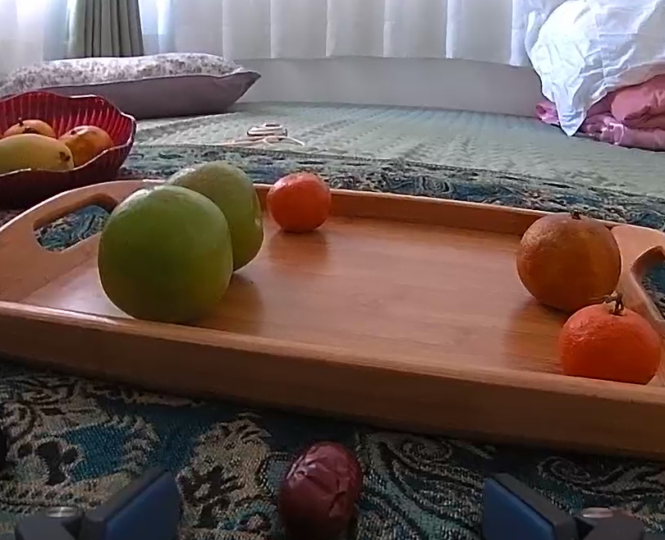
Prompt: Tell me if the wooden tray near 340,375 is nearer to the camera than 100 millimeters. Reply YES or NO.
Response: NO

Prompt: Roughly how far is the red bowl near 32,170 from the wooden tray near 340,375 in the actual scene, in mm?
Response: ~422 millimeters

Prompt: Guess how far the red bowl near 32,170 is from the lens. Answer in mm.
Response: ~496 millimeters

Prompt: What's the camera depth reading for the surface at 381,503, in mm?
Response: ~162 millimeters

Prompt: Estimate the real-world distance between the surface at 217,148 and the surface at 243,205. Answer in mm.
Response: ~486 millimeters

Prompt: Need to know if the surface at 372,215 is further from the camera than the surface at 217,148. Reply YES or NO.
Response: NO

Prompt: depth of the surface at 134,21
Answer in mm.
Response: ~1738 millimeters

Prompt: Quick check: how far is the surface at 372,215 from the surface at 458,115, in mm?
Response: ~1251 millimeters

